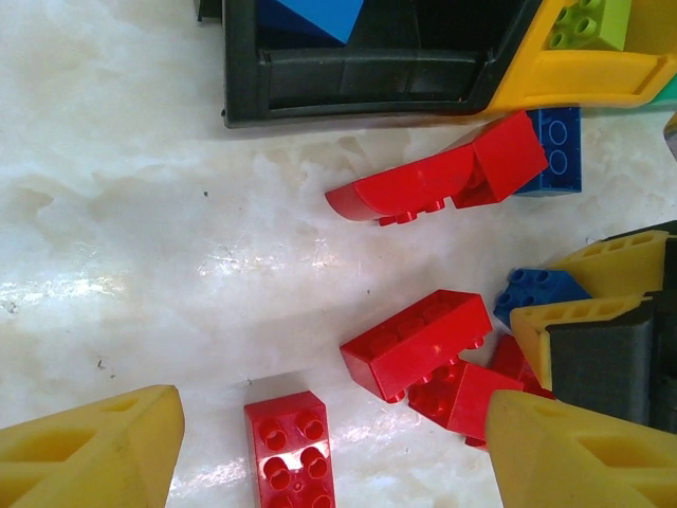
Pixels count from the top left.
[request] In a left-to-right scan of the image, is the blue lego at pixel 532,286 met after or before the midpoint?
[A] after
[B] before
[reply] [A]
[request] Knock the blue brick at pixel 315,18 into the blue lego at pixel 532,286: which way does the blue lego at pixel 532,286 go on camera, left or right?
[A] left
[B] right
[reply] [B]
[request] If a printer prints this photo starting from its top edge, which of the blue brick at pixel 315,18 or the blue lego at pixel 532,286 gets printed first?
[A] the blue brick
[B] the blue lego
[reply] [A]
